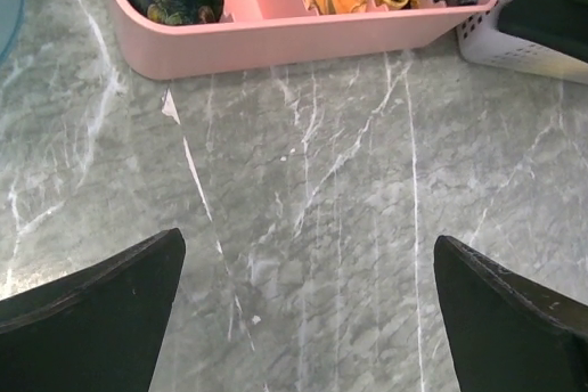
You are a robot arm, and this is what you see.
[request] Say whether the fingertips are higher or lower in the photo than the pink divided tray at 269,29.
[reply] Lower.
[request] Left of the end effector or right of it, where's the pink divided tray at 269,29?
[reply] Left.
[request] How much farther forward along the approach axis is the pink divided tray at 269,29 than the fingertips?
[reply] About 17.4 cm.
